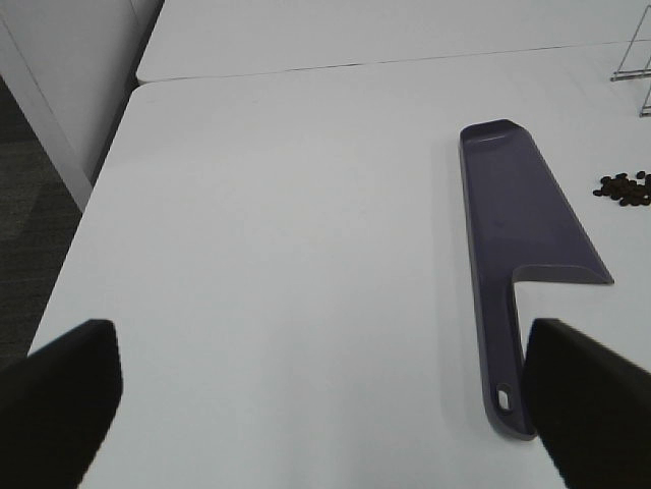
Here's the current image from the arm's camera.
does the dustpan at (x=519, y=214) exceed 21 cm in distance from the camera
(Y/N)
Y

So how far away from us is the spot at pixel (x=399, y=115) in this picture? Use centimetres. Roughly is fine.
59 cm

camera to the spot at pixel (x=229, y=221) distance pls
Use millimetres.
499 mm

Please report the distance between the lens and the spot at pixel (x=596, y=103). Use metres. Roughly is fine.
0.58 m

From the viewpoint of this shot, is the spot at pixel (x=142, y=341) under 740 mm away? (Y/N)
Y

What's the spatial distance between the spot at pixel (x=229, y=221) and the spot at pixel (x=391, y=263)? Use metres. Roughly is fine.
0.17 m

